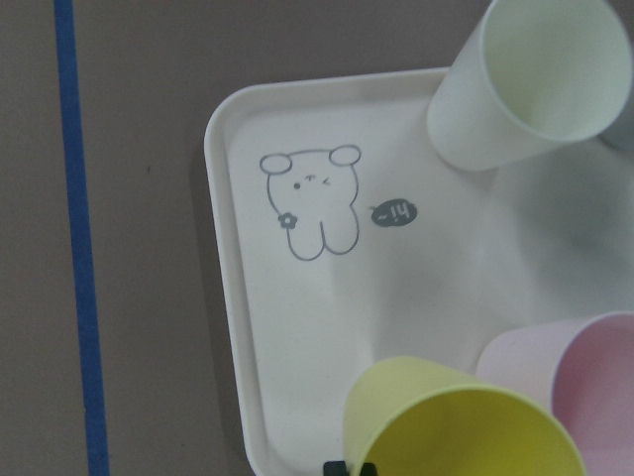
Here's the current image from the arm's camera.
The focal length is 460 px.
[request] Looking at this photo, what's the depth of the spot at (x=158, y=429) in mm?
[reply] 238mm.
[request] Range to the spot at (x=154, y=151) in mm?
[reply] 257mm.
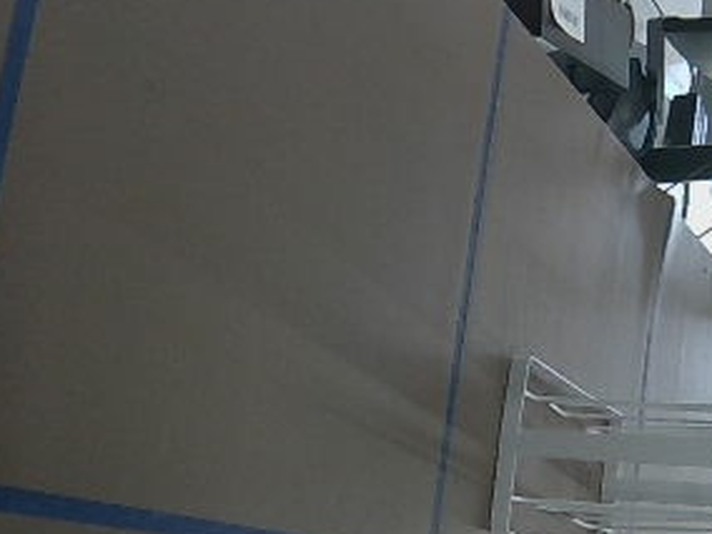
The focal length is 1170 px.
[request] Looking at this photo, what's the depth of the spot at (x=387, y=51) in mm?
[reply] 704mm.
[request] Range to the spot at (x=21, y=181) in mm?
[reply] 463mm.
